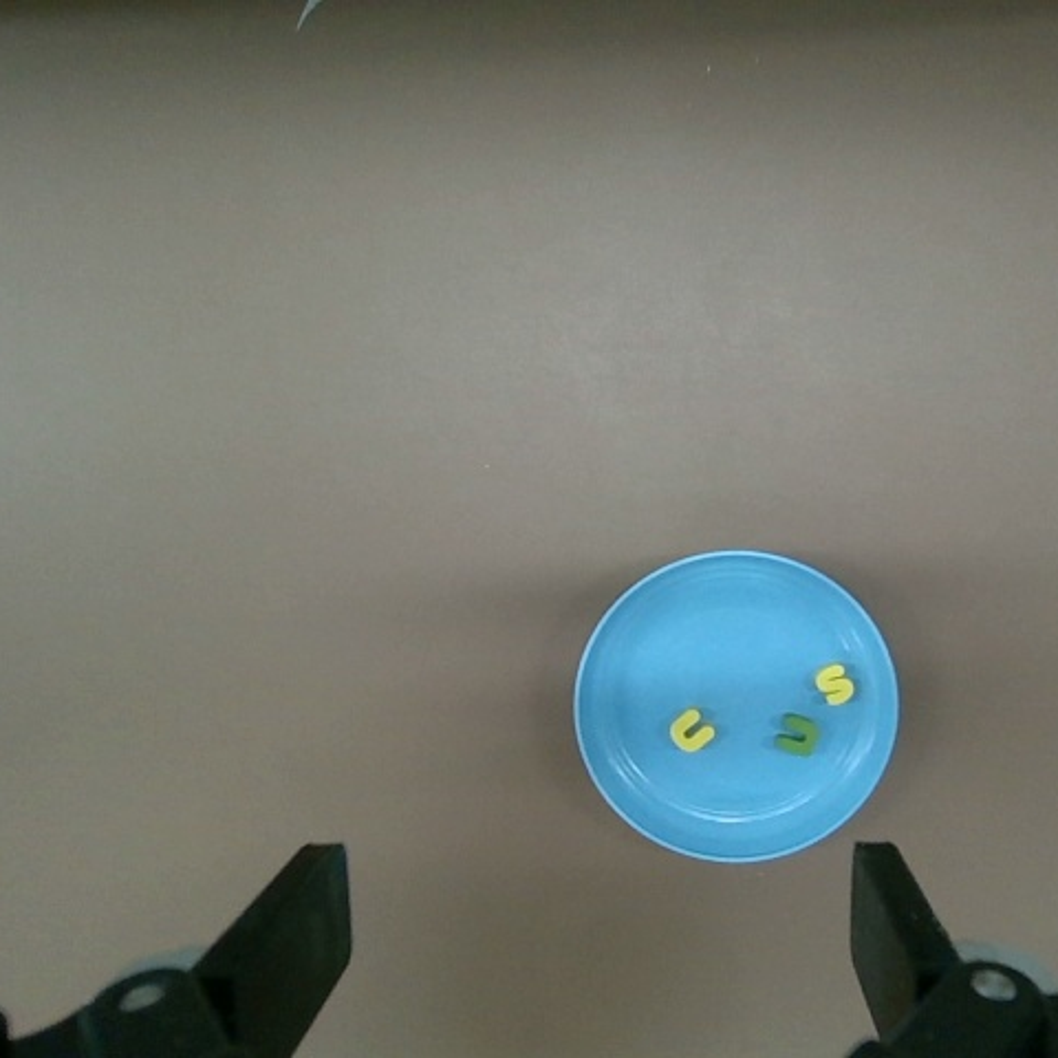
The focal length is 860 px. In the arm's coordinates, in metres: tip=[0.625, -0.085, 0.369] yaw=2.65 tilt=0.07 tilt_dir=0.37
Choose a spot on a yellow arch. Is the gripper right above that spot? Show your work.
Yellow arch: pixel (693, 732)
Going straight down, the gripper lands at: (670, 551)
Offset right in the image ≈ 0.013 m
Offset up in the image ≈ -0.115 m
Image right, in the arm's axes = (cos(yaw), sin(yaw)) = (cos(2.65), sin(2.65)) = (-0.882, 0.472)
Image up, in the arm's axes = (-sin(yaw), cos(yaw)) = (-0.472, -0.882)
Move = offset right × image right + offset up × image up = 0.013 × (-0.882, 0.472) + (-0.115) × (-0.472, -0.882) = (0.043, 0.108) m
Target = tip + move = (0.625, -0.085) + (0.043, 0.108) = (0.668, 0.023) m
Length of the move = √(0.043² + 0.108²) = 0.116 m
Lined up (within 0.02 m)? 0.116 ≥ 0.02, so no
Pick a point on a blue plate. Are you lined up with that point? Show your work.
Blue plate: pixel (697, 629)
Going straight down, the gripper lands at: (670, 551)
Offset right in the image ≈ 0.016 m
Offset up in the image ≈ -0.048 m
Image right, in the arm's axes = (cos(yaw), sin(yaw)) = (cos(2.65), sin(2.65)) = (-0.882, 0.472)
Image up, in the arm's axes = (-sin(yaw), cos(yaw)) = (-0.472, -0.882)
Move = offset right × image right + offset up × image up = 0.016 × (-0.882, 0.472) + (-0.048) × (-0.472, -0.882) = (0.009, 0.050) m
Target = tip + move = (0.625, -0.085) + (0.009, 0.050) = (0.634, -0.035) m
Length of the move = √(0.009² + 0.050²) = 0.051 m
Lined up (within 0.02 m)? 0.051 ≥ 0.02, so no
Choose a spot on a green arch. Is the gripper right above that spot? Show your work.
Green arch: pixel (801, 728)
Going straight down, the gripper lands at: (670, 551)
Offset right in the image ≈ 0.080 m
Offset up in the image ≈ -0.111 m
Image right, in the arm's axes = (cos(yaw), sin(yaw)) = (cos(2.65), sin(2.65)) = (-0.882, 0.472)
Image up, in the arm's axes = (-sin(yaw), cos(yaw)) = (-0.472, -0.882)
Move = offset right × image right + offset up × image up = 0.080 × (-0.882, 0.472) + (-0.111) × (-0.472, -0.882) = (-0.018, 0.136) m
Target = tip + move = (0.625, -0.085) + (-0.018, 0.136) = (0.607, 0.051) m
Length of the move = √((-0.018)² + 0.136²) = 0.137 m
Lined up (within 0.02 m)? 0.137 ≥ 0.02, so no
